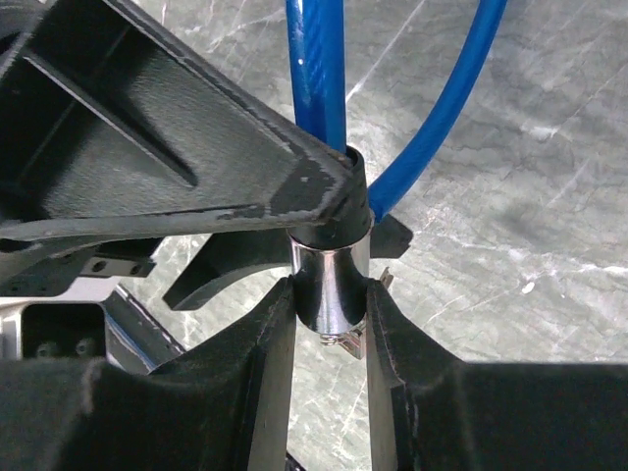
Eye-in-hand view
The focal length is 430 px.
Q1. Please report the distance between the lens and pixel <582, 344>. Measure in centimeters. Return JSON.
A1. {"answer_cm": 21.8}

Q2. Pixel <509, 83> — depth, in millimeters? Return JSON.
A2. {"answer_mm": 207}

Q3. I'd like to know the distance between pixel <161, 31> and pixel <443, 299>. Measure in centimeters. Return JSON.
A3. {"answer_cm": 22.0}

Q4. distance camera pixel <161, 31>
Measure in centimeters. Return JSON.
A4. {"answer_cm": 9.7}

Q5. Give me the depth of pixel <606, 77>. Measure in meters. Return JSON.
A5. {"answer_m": 0.181}

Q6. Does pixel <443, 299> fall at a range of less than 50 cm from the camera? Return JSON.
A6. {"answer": true}

